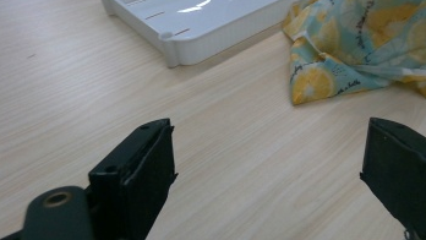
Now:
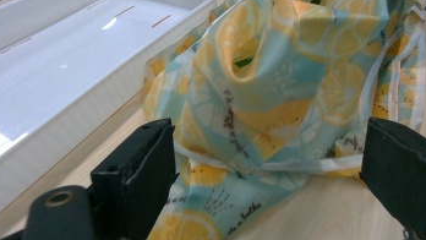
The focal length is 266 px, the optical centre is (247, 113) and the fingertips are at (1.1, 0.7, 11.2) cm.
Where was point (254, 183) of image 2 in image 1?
[357, 71]
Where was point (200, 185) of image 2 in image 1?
[331, 58]
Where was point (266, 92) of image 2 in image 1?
out of view
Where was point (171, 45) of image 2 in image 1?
out of view
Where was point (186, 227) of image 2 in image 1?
[320, 76]
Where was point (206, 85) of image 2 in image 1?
[354, 0]
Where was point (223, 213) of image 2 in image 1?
[340, 77]
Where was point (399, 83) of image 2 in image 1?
out of view
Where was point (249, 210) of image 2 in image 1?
[353, 82]
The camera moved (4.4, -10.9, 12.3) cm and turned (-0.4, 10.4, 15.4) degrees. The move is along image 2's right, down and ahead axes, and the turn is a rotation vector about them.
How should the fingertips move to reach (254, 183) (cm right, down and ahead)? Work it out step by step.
Same point in image 1: (357, 71)
Lens distortion: small
With the camera's turn undone = (357, 71) rotated by (0.4, -10.4, -15.4) degrees = (290, 51)
Parallax in y = 51 - 183 = -132 px
Pixels from centre = 51 - 113 = -62 px
Depth = (focal length × move down - pixels from centre × move ahead) / parallax = (266 × (-10.9) - (-62) × 12.3) / (-132) = (-2899.4 - (-762.6)) / (-132) = -2136.8 / (-132) = 16.2 cm
Right of the camera = (x - centre x) × depth / focal length = (254 - 247) × 16.2 / 266 = 0.4 cm
Down from the camera = (y - centre y) × depth / focal length = (183 - 113) × 16.2 / 266 = 4.3 cm
From the fingertips = (right, down, depth) - fingertips = (0.4, 4.3, 16.2) - (1.1, 0.7, 11.2) = (-0.7, 3.6, 5.0) cm
Between the fingers? no
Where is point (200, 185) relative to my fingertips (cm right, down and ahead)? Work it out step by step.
Same point in image 1: (331, 58)
Lens distortion: small
With the camera's turn undone = (331, 58) rotated by (0.4, -10.4, -15.4) degrees = (264, 45)
Parallax in y = 45 - 185 = -140 px
Pixels from centre = 45 - 113 = -68 px
Depth = (focal length × move down - pixels from centre × move ahead) / parallax = (266 × (-10.9) - (-68) × 12.3) / (-140) = (-2899.4 - (-836.4)) / (-140) = -2063 / (-140) = 14.7 cm
Right of the camera = (x - centre x) × depth / focal length = (200 - 247) × 14.7 / 266 = -2.6 cm
Down from the camera = (y - centre y) × depth / focal length = (185 - 113) × 14.7 / 266 = 4.0 cm
From the fingertips = (right, down, depth) - fingertips = (-2.6, 4.0, 14.7) - (1.1, 0.7, 11.2) = (-3.7, 3.3, 3.5) cm
Between the fingers? no
